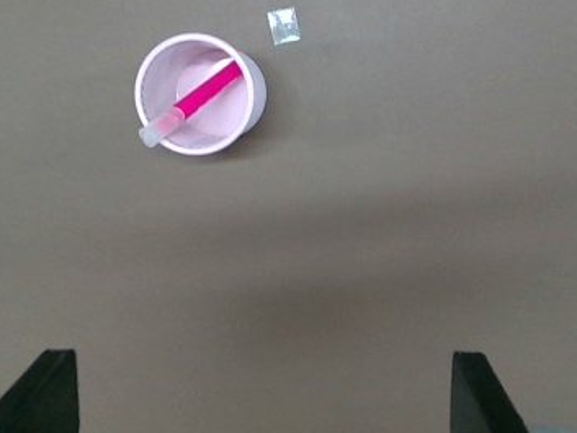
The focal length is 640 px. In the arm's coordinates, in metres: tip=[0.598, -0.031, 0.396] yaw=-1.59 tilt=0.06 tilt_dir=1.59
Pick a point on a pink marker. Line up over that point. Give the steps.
Pink marker: pixel (188, 107)
Going straight down, the gripper lands at: (325, 156)
Error right in the image ≈ -0.104 m
Error up in the image ≈ 0.049 m
Image right, in the arm's axes = (cos(yaw), sin(yaw)) = (cos(-1.59), sin(-1.59)) = (-0.019, -1.000)
Image up, in the arm's axes = (-sin(yaw), cos(yaw)) = (1.000, -0.019)
Move = error right × image right + error up × image up = -0.104 × (-0.019, -1.000) + 0.049 × (1.000, -0.019) = (0.051, 0.103) m
New position = tip + move = (0.598, -0.031) + (0.051, 0.103) = (0.649, 0.072) m
Distance to move = √(0.051² + 0.103²) = 0.115 m
Lined up already (within 0.02 m)? 0.115 ≥ 0.02, so no
